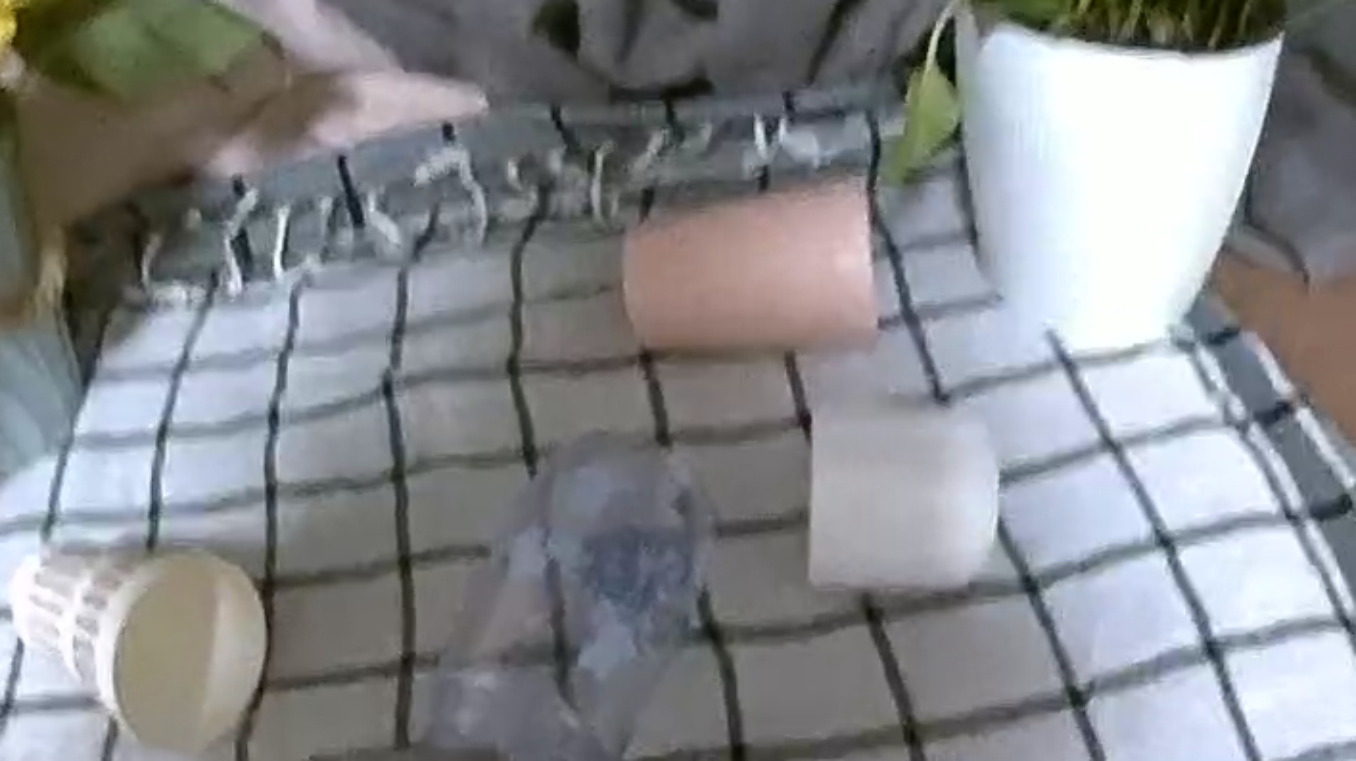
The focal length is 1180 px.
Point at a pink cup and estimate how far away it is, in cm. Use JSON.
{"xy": [771, 273], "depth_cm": 49.1}
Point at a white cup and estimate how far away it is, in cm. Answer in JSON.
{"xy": [163, 635], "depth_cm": 37.6}
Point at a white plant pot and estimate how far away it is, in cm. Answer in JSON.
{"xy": [1111, 160], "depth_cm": 44.2}
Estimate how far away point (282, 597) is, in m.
0.453
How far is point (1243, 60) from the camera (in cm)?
40.5
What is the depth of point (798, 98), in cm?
61.5
